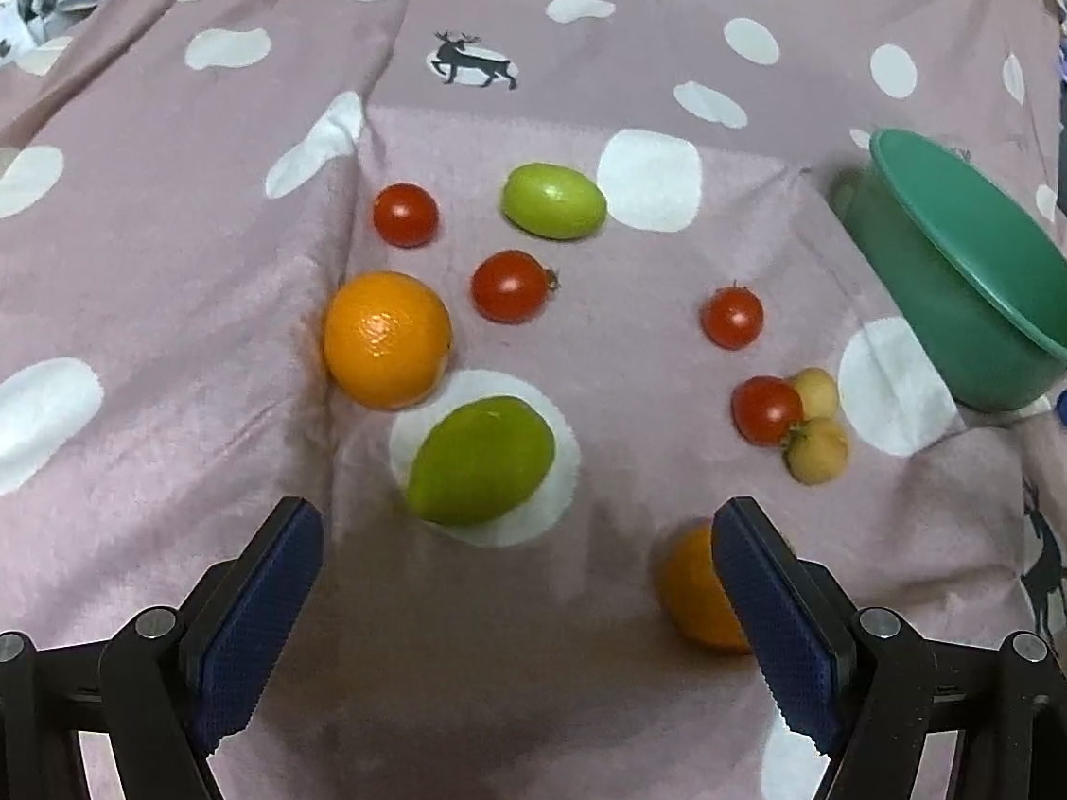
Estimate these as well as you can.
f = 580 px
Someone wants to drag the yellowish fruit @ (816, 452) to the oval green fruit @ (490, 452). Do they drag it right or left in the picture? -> Left
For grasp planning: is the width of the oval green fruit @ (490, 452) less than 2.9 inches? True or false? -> True
